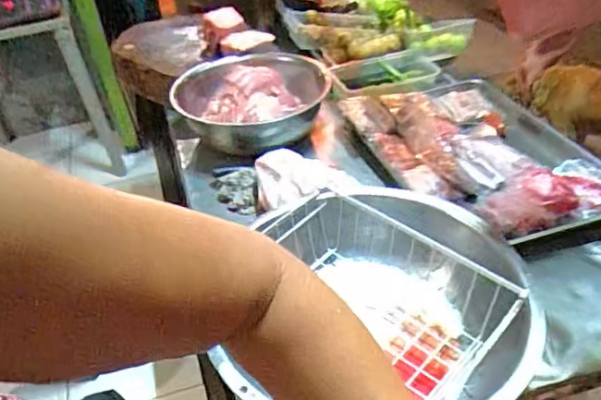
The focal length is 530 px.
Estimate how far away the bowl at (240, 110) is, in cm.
130.2
